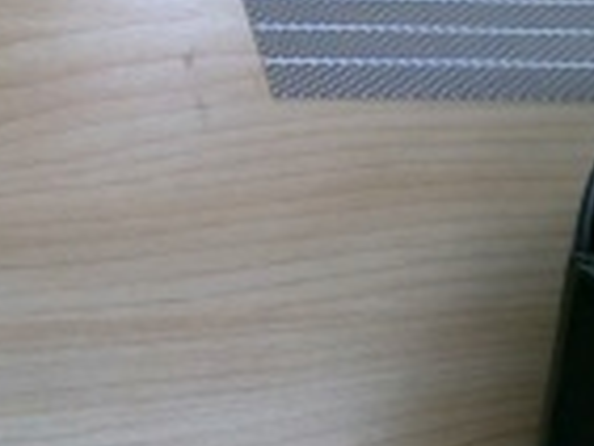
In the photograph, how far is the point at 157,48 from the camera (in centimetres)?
22.1

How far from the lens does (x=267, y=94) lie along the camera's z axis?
0.222 meters

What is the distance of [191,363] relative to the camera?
0.171m

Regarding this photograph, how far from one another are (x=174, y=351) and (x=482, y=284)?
6.9cm

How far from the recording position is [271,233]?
0.196 metres

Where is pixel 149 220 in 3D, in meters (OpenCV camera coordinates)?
(-0.031, 0.000, 0.189)

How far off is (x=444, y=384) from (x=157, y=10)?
4.50 inches

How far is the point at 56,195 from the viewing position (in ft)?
0.609

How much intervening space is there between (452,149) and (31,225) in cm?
10.1

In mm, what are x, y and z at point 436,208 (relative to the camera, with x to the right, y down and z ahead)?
(29, -3, 213)

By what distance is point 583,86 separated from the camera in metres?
0.255

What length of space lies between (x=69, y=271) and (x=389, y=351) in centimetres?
6.4

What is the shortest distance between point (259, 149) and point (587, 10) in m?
0.117

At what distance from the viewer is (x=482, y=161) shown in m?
0.227

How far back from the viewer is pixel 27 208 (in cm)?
18.2

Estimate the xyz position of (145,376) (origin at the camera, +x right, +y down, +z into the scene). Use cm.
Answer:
(-2.8, 2.8, 16.6)

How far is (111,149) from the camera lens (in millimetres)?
198
